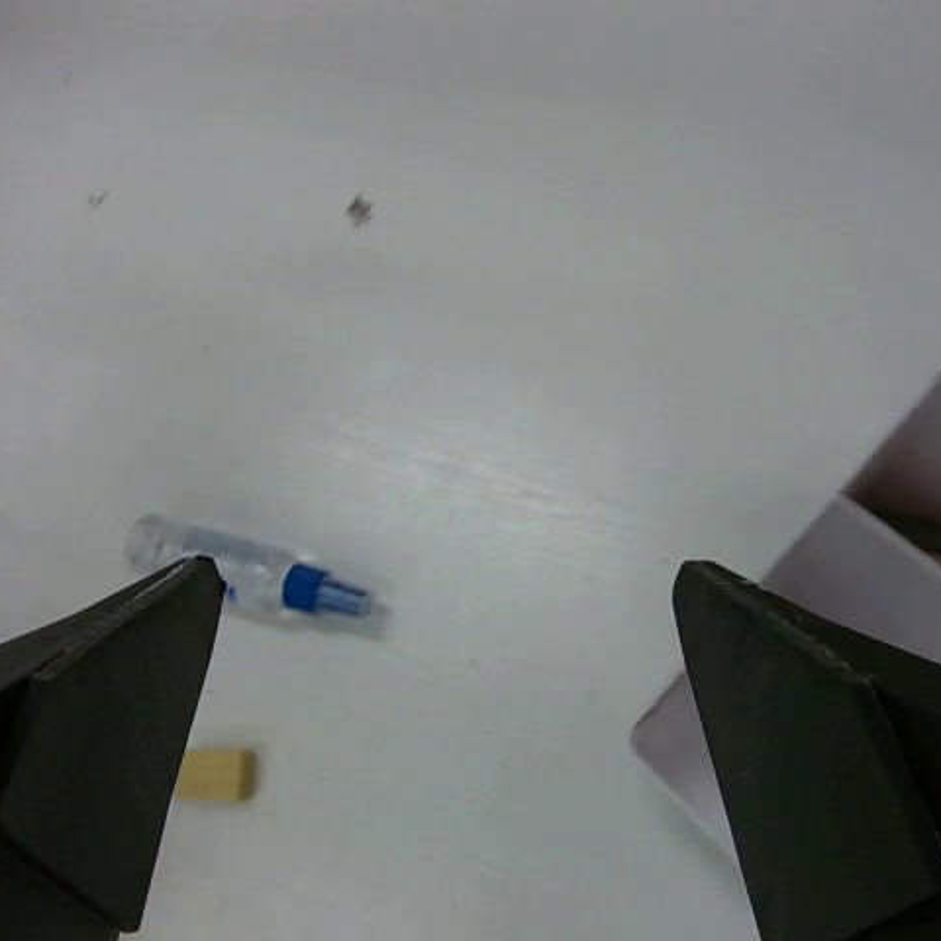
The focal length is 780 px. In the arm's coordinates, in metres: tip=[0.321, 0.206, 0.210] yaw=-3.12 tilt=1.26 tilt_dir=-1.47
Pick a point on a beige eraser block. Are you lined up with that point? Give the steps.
Beige eraser block: at (210, 773)
Where the gripper would land if it went straight down: (566, 694)
Gap right in the picture ≈ -0.165 m
Gap up in the picture ≈ -0.032 m
Picture right, in the arm's axes = (cos(yaw), sin(yaw)) = (cos(-3.12), sin(-3.12)) = (-1.000, -0.022)
Picture up, in the arm's axes = (-sin(yaw), cos(yaw)) = (0.022, -1.000)
Move = gap right × picture right + gap up × picture up = -0.165 × (-1.000, -0.022) + (-0.032) × (0.022, -1.000) = (0.164, 0.036) m
Target = tip + move = (0.321, 0.206) + (0.164, 0.036) = (0.485, 0.242) m
Length of the move = √(0.164² + 0.036²) = 0.168 m
Lined up (within 0.02 m)? 0.168 ≥ 0.02, so no
